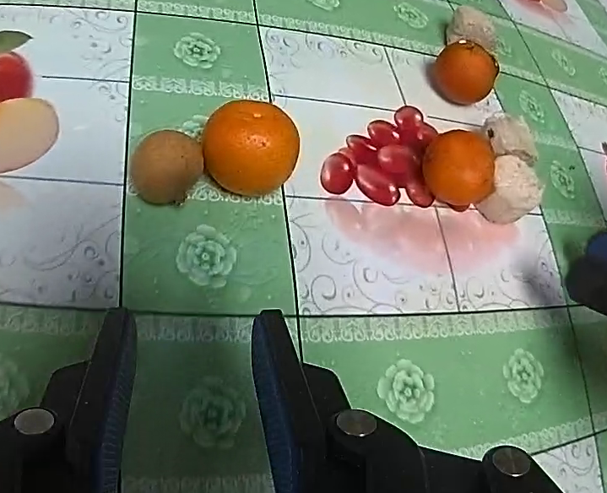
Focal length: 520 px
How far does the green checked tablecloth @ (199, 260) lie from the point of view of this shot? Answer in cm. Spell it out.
seventeen centimetres
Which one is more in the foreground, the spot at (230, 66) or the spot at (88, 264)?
the spot at (88, 264)
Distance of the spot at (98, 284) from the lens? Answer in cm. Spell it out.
sixteen centimetres
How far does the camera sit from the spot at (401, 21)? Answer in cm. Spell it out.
twenty-eight centimetres
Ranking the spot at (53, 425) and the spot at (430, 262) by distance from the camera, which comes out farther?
the spot at (430, 262)
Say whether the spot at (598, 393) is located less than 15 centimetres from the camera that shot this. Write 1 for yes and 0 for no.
0
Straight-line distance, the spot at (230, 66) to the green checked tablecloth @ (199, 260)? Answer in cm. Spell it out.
nine centimetres
